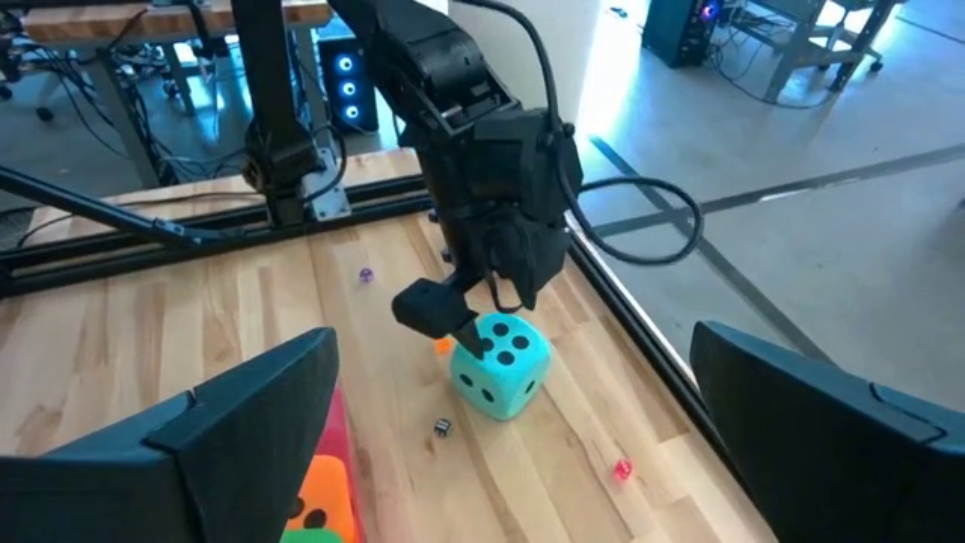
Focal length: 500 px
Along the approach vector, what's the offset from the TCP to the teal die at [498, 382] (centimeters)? approximately 30.9 cm
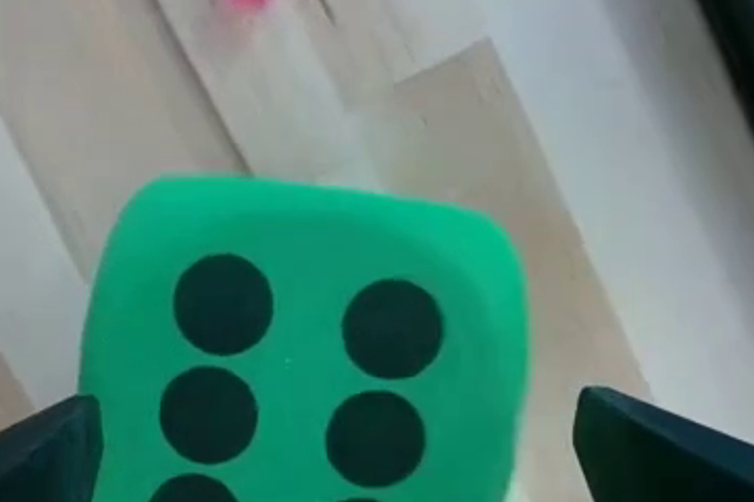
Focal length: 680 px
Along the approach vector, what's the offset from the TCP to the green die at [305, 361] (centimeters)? approximately 0.8 cm
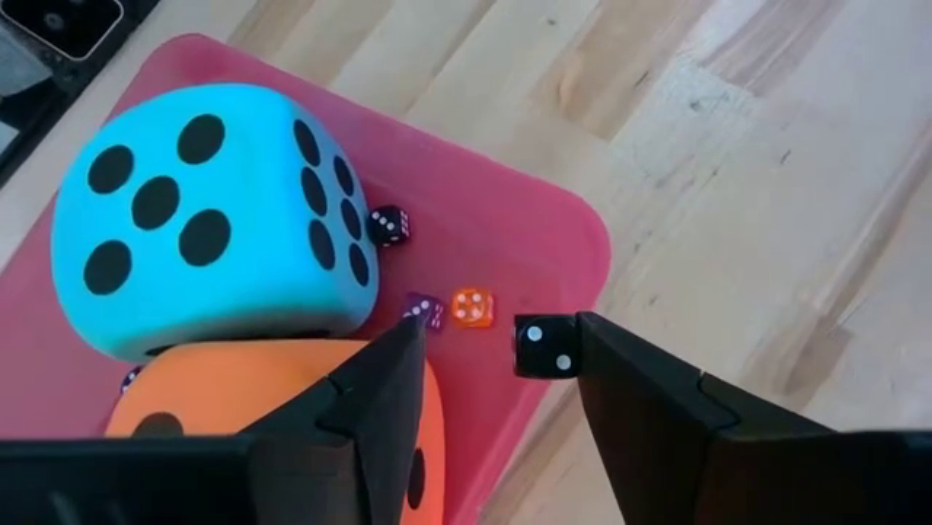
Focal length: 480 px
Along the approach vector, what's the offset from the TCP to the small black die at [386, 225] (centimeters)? approximately 9.5 cm
